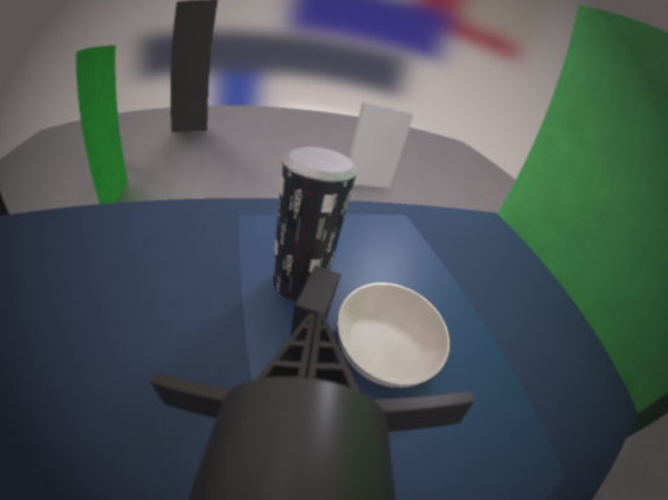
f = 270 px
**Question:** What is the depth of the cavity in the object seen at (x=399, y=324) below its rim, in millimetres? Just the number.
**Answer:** 26

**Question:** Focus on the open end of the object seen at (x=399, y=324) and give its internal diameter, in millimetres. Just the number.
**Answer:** 97

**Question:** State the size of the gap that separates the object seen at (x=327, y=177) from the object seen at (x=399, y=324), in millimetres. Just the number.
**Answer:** 26

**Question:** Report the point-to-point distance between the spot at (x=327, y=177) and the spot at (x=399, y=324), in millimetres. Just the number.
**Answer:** 159

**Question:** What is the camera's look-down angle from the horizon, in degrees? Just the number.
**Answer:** 40

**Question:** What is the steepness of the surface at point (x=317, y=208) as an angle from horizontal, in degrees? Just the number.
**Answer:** 90

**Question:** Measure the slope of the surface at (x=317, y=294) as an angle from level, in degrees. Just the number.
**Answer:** 0

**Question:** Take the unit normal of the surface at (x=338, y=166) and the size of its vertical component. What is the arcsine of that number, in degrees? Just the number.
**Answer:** 89

